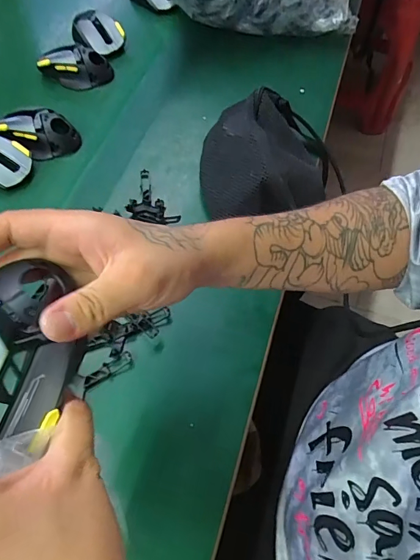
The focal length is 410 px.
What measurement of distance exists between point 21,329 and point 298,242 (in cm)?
20.5

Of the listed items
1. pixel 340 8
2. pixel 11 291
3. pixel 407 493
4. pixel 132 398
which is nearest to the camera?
pixel 11 291

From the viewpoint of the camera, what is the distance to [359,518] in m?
0.30

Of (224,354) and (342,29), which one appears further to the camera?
(342,29)

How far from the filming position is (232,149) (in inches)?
19.38

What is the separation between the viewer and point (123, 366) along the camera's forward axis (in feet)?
1.42

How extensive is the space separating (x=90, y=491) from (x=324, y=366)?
539 mm

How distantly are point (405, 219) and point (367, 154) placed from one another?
1488 mm

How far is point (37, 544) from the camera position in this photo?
0.18 m

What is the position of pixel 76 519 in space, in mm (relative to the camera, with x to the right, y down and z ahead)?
(-64, 114, 196)

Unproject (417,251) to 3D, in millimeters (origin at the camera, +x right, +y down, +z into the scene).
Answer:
(176, -25, 347)

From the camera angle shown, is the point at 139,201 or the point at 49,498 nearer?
the point at 49,498

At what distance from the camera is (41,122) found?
547 mm

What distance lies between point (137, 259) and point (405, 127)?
1.68 metres

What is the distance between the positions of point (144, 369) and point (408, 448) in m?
0.26

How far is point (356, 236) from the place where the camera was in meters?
0.34

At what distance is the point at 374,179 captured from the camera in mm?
1761

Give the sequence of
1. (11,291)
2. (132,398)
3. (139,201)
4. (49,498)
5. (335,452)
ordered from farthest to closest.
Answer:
(139,201) → (132,398) → (335,452) → (11,291) → (49,498)

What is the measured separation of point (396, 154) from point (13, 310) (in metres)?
1.81

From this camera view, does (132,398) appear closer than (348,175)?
Yes

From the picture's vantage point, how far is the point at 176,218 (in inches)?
20.06

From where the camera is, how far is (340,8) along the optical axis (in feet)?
2.17

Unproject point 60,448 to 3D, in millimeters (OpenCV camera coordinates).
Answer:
(-78, 88, 214)
